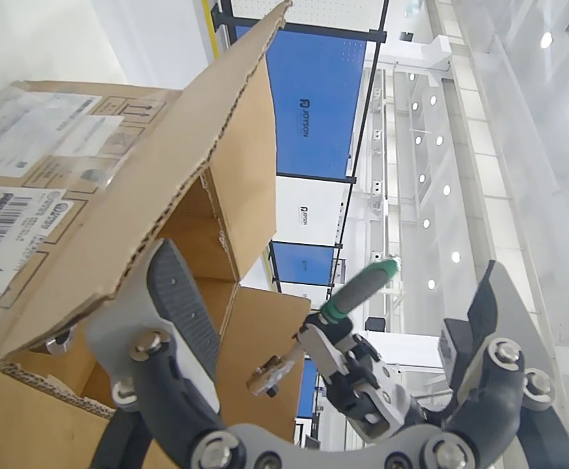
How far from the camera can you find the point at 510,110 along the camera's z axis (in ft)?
16.51

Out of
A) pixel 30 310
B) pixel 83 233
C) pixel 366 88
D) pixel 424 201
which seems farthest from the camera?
pixel 424 201

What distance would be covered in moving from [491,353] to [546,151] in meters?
6.06

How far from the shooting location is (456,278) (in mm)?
5510

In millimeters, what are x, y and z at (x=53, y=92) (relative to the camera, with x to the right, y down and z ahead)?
(-193, -119, 284)

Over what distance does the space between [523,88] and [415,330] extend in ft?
16.24

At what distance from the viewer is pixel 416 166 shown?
7.19 metres

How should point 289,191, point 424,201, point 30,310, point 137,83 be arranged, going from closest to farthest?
point 30,310 < point 137,83 < point 289,191 < point 424,201

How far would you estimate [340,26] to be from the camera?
211.7 cm

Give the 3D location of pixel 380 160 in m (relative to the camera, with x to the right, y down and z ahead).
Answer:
(2.270, -1.758, 7.230)

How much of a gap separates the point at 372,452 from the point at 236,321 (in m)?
0.44

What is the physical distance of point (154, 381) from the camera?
0.07 meters

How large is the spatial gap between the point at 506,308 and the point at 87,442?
0.23 m

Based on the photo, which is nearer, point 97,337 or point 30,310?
point 97,337

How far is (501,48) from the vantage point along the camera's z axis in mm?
5245

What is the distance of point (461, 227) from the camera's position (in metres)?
5.53

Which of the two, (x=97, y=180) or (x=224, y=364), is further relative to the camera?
(x=224, y=364)

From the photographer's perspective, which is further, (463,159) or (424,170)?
(424,170)

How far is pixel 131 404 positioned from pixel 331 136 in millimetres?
2990

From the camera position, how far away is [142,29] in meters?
1.55

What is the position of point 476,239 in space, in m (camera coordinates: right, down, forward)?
(3.479, 0.072, 5.225)

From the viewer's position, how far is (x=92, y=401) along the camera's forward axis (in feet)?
0.68

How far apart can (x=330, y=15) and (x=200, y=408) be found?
8.294ft
